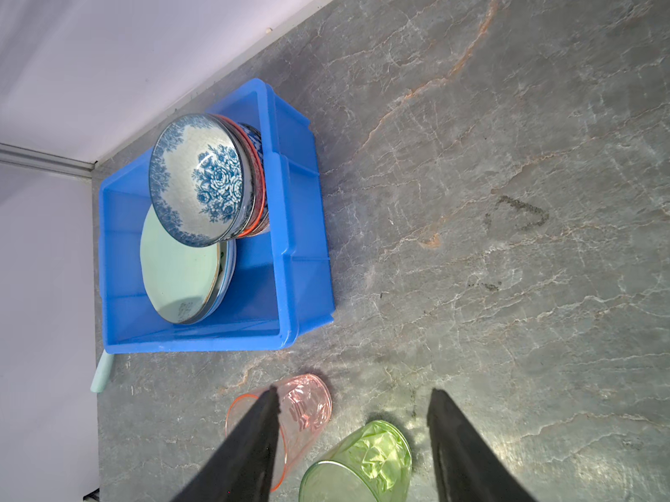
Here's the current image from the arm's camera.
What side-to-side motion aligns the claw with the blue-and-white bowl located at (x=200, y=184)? About 16.7 centimeters to the left, I think.
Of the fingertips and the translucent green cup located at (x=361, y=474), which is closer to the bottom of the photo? The translucent green cup located at (x=361, y=474) is closer to the bottom edge than the fingertips.
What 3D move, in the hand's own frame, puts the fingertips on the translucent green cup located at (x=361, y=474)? The gripper should go 0.8 centimeters to the right, 16.2 centimeters down and 6.1 centimeters forward.
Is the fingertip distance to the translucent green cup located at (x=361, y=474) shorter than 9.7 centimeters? No.
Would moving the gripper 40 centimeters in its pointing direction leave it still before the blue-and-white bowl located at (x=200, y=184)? No.
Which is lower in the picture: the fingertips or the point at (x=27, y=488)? In the picture, the point at (x=27, y=488) appears lower than the fingertips.
